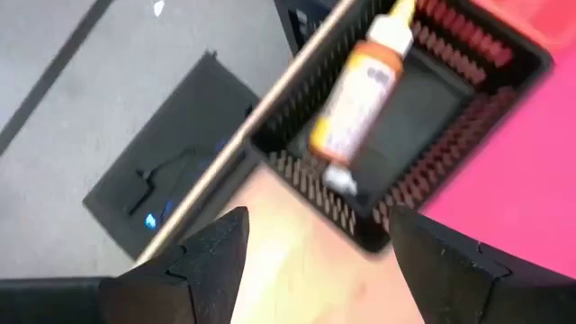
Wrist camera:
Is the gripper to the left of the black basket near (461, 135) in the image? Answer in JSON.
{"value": true}
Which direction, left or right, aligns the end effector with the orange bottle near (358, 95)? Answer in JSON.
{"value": "right"}
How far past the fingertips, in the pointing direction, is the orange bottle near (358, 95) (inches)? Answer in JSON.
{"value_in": 3.8}
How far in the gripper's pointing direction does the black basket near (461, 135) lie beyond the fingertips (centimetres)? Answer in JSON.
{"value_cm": 8.3}
